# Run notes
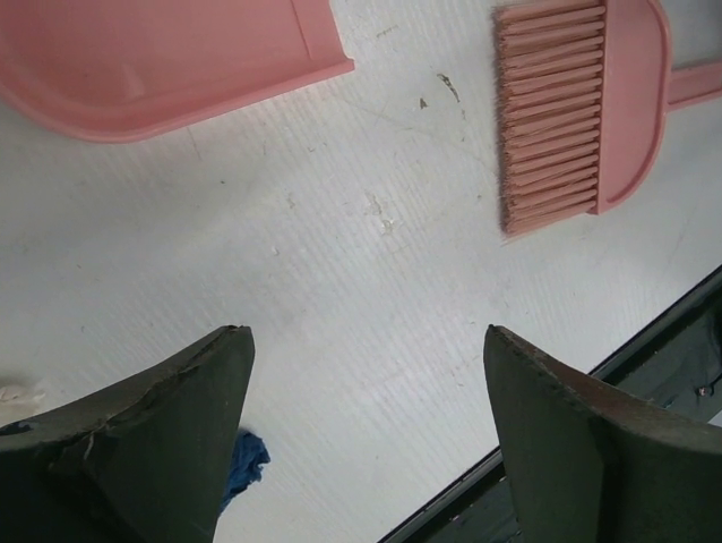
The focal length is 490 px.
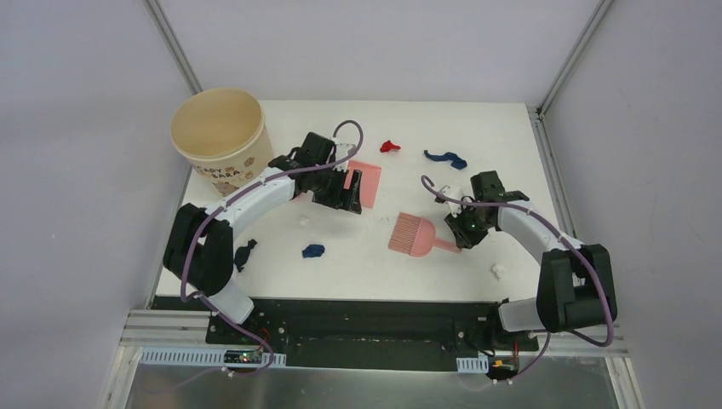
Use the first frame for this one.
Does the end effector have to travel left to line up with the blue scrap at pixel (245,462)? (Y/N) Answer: Y
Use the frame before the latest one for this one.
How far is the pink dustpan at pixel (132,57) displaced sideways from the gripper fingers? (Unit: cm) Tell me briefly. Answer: Estimate: 8.6 cm to the left.
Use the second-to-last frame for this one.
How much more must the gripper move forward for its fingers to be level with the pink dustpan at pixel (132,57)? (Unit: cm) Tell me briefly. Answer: Around 9.5 cm forward.
